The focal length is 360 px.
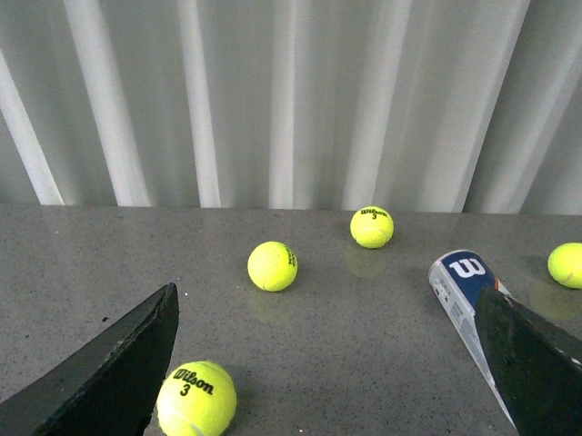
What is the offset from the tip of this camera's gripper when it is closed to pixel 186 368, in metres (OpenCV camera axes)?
(-0.101, 0.108, 0.219)

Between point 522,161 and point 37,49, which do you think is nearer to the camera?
point 37,49

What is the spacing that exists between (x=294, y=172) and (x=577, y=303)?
0.48 meters

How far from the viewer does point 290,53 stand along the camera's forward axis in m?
0.55

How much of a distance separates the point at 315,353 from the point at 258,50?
0.46 metres

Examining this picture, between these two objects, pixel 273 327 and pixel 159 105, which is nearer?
pixel 273 327

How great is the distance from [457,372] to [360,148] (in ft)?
1.30

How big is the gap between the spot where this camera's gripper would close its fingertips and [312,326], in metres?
0.37

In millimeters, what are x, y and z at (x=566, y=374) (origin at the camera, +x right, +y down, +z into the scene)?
(54, 30, 71)

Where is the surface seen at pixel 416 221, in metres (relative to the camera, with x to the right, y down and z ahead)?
(0.241, -0.004, 0.696)

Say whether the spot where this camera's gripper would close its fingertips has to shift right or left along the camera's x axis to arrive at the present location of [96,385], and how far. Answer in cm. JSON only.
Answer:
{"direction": "left", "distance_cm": 4.4}

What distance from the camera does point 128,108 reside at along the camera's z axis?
0.59m

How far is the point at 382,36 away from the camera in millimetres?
553

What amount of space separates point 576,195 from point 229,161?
689mm

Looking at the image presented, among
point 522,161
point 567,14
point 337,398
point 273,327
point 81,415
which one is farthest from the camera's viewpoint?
point 522,161

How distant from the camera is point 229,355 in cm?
40.7

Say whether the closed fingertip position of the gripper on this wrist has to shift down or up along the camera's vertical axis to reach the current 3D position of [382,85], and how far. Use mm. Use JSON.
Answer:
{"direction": "up", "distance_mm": 245}

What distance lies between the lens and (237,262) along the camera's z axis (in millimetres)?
553

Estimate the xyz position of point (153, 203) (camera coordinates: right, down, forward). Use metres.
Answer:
(-0.263, -0.039, 0.693)

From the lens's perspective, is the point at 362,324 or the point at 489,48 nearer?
the point at 362,324

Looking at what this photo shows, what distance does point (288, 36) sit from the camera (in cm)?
53.6

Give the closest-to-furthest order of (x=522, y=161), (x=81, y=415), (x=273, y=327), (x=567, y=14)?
(x=81, y=415) < (x=273, y=327) < (x=567, y=14) < (x=522, y=161)

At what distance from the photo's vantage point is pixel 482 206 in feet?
2.40

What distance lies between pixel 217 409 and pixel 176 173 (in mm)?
488

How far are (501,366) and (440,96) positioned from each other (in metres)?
0.62

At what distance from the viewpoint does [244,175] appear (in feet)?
2.26

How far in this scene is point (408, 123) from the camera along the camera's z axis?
638 millimetres
